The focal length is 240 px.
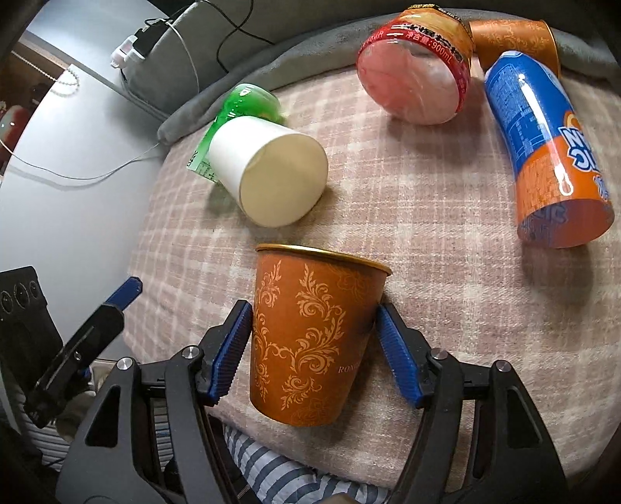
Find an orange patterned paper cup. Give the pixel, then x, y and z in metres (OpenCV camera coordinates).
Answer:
[311,337], at (0.000, 0.038, 0.093)

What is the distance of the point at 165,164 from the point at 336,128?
41.5cm

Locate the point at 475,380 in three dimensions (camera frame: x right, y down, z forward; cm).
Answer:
(5.9, 4.9, 6.1)

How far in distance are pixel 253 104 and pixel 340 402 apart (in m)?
0.27

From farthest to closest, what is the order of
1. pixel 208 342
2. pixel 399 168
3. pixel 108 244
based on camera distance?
pixel 108 244
pixel 399 168
pixel 208 342

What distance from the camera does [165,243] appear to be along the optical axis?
31.1 cm

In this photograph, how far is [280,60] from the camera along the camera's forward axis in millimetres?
245

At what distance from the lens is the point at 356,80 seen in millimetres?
220

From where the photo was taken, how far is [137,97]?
14.11 inches

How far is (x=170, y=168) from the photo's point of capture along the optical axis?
16.03 inches

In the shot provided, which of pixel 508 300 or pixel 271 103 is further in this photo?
pixel 271 103

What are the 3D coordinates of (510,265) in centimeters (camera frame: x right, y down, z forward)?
(11.7, 1.2, 10.5)

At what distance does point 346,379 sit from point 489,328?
0.09 meters

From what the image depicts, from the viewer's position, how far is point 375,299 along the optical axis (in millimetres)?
108

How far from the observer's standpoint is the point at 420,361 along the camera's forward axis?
7.1cm

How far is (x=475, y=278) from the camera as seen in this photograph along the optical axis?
116 millimetres

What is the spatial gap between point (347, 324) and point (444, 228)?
0.09 metres

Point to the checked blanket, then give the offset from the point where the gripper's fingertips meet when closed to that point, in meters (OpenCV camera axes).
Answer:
[427, 194], offset (0.078, -0.072, 0.019)

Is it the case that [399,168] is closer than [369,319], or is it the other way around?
[369,319]
